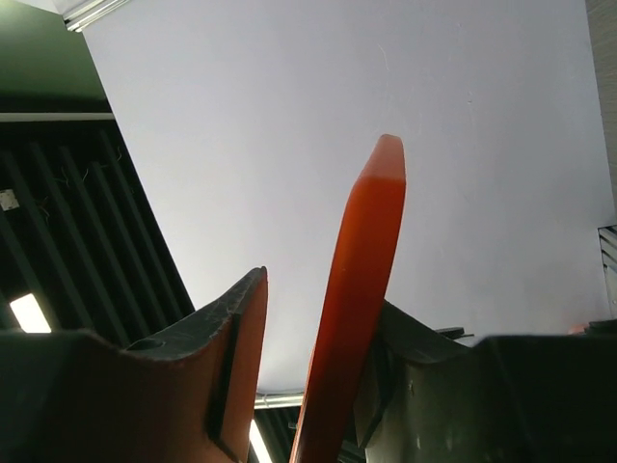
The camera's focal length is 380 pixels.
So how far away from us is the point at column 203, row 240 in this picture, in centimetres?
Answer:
93.2 cm
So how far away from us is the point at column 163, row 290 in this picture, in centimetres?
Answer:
224.7 cm
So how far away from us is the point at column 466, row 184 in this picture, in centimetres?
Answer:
72.8 cm
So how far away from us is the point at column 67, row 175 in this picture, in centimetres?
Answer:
194.8 cm
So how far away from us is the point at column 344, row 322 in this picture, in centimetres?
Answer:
8.3 cm
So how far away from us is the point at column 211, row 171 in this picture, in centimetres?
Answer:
86.8 cm
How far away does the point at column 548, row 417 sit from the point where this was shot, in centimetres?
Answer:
3.0 cm
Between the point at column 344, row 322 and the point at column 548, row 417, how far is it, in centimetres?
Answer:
5.5 cm
